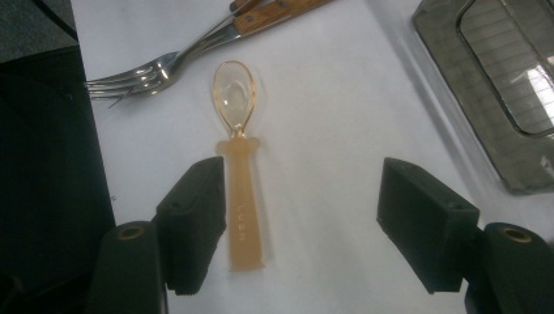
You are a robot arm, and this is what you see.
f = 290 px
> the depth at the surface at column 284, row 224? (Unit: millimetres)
176 mm
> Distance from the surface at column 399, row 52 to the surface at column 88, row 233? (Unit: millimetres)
249 mm
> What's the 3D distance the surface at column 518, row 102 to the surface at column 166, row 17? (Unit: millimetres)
234 mm
